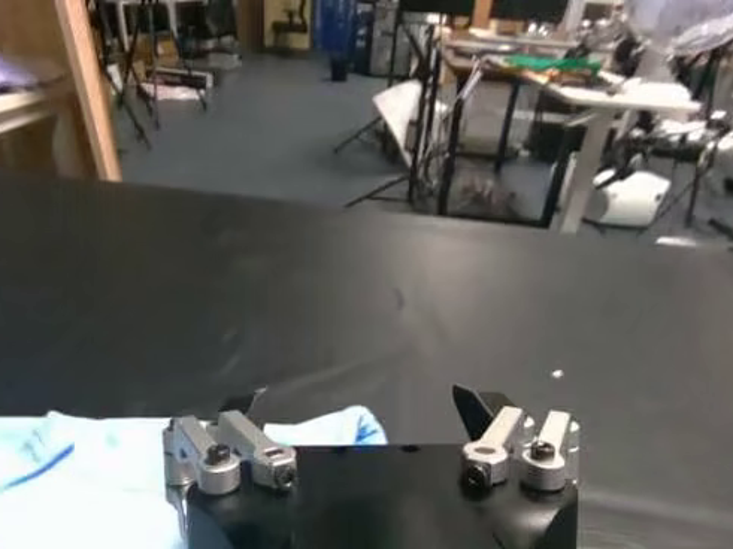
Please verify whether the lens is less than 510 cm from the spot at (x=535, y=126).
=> yes
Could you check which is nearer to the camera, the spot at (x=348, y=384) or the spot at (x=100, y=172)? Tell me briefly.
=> The spot at (x=348, y=384), I think.
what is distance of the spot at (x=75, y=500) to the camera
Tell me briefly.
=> 23.7 cm from the camera.
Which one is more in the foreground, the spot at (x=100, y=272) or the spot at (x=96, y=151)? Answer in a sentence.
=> I'd say the spot at (x=100, y=272).
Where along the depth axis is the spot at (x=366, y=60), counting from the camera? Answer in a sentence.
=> The camera is 569.0 cm from the spot at (x=366, y=60).
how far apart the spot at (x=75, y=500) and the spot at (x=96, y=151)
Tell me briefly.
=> Straight line: 96.8 cm.
